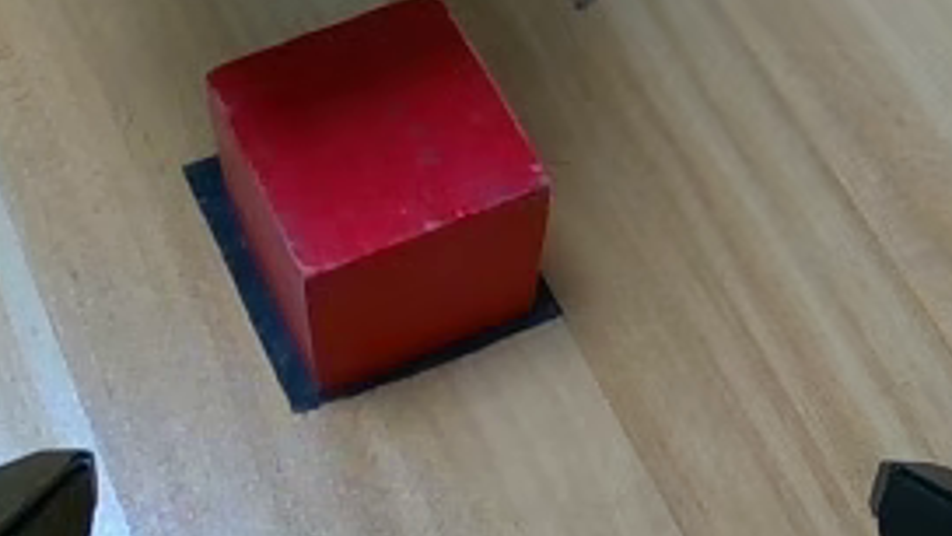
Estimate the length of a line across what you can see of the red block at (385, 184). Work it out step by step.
Real size ≈ 5.4 cm
Endpoints: (320, 32), (453, 341)
Size in the image = √((453 − 320)² + (341 − 32)²) = 336 px
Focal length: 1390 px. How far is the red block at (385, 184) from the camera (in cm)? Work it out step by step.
Depth = focal length × real size / size in the image = 1390 × 5.4 / 336 = 22.3 cm
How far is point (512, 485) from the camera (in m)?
0.226
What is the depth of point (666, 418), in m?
0.230
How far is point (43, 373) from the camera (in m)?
0.235
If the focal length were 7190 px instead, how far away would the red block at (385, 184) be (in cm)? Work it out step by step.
Depth = focal length × real size / size in the image = 7190 × 5.4 / 336 = 115.6 cm
